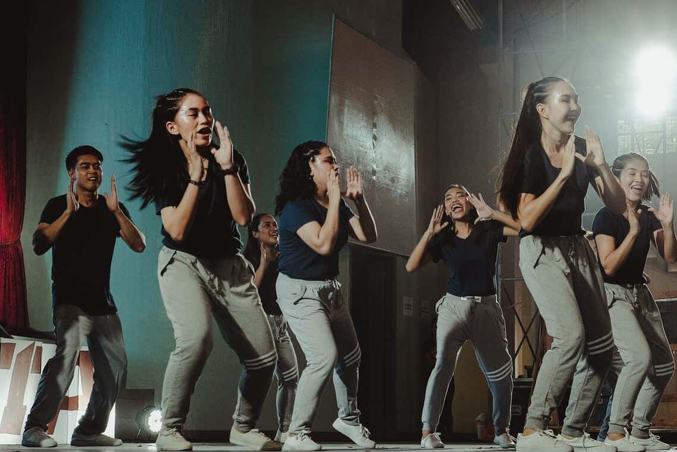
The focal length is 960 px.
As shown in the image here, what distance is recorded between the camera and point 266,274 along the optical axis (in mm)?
6568

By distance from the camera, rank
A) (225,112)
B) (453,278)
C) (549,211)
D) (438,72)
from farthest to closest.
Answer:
(438,72), (225,112), (453,278), (549,211)

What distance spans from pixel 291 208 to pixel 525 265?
4.32 feet

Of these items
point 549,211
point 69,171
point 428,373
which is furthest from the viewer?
point 428,373

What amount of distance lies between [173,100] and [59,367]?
1556 mm

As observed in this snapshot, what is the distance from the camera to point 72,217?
505 cm

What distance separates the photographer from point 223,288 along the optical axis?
168 inches

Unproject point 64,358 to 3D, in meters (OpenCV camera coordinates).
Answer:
(-1.42, 0.69, 4.96)

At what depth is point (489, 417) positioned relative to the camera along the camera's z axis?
11279 millimetres

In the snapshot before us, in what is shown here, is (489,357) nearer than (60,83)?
Yes

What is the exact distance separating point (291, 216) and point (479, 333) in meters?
1.58

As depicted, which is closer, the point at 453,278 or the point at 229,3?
the point at 453,278

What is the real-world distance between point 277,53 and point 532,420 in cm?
600

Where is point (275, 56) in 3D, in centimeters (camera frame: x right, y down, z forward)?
(-61, -165, 947)

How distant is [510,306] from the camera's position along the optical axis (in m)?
13.5

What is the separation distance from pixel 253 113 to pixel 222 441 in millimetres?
3082

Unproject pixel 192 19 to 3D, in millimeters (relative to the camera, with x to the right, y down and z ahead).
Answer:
(-1362, -1923, 9052)

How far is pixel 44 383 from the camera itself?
502cm

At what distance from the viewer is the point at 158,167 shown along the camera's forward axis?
4432mm

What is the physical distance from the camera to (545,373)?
4256mm

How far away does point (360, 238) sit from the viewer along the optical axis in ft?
17.1

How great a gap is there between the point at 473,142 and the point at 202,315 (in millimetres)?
10656

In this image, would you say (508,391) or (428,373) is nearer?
(508,391)
